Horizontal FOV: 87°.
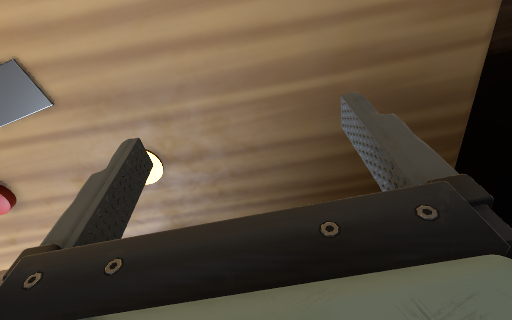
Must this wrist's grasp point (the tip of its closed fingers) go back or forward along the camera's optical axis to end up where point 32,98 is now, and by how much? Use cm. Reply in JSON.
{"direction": "forward", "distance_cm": 15.3}

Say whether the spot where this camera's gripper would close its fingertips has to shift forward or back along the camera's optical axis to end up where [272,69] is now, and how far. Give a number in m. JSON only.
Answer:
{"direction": "forward", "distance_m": 0.152}

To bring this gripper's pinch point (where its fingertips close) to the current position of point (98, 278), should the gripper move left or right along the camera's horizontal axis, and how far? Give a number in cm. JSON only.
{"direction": "left", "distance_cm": 2.7}

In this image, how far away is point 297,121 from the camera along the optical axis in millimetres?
343

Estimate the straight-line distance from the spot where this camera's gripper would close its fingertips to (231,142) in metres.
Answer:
0.206

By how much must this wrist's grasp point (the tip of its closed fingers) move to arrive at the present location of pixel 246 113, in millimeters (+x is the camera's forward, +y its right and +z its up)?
(182, -3, 42)

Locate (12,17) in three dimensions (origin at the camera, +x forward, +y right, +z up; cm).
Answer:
(26.2, -23.6, 13.8)

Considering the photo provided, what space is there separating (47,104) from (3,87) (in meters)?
0.043

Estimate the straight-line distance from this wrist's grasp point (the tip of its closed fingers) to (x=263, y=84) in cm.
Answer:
17.8

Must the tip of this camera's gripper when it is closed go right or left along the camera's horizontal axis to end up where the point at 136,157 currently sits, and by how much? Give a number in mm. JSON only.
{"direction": "left", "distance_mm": 55}

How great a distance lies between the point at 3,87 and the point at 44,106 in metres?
0.041

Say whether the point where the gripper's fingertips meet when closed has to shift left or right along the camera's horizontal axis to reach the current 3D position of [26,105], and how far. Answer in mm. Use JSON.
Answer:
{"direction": "left", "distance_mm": 254}

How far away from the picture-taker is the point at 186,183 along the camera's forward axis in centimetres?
39.2

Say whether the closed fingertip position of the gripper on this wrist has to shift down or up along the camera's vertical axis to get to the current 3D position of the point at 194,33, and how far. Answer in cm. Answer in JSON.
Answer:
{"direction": "up", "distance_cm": 11.5}

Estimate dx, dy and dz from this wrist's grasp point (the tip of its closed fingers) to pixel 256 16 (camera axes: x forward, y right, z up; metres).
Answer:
(0.121, 0.009, 0.129)

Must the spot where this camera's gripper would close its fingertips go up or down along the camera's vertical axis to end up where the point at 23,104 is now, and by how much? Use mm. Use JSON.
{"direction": "up", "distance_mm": 48}

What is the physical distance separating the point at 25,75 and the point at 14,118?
62mm

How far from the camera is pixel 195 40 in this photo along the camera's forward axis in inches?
11.13

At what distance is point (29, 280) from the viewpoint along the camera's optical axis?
6.5cm

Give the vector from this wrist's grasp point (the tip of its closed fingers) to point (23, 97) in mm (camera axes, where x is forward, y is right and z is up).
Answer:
(152, -253, 54)
